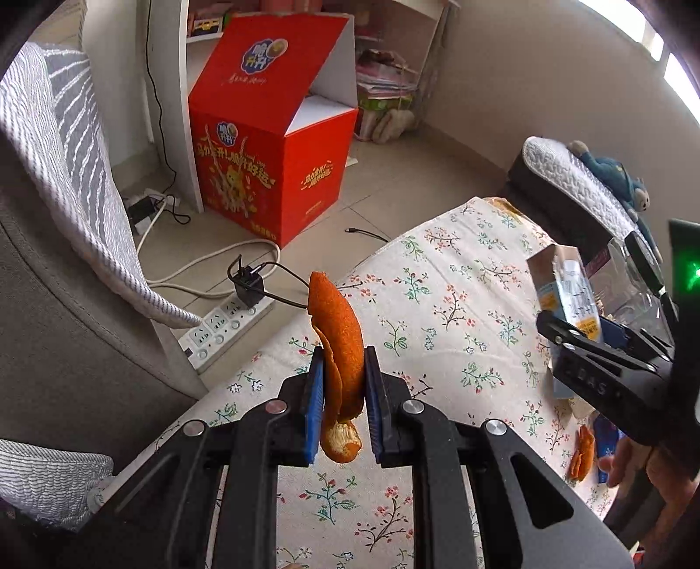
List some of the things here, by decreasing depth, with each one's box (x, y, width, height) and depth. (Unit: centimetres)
1. black power adapter: [126, 197, 30, 38], 52.2 cm
2. black power adapter: [232, 265, 33, 43], 42.9 cm
3. white power strip: [179, 293, 96, 80], 41.8 cm
4. red cardboard box: [189, 14, 168, 232], 35.9 cm
5. small cardboard box: [527, 244, 75, 155], 15.2 cm

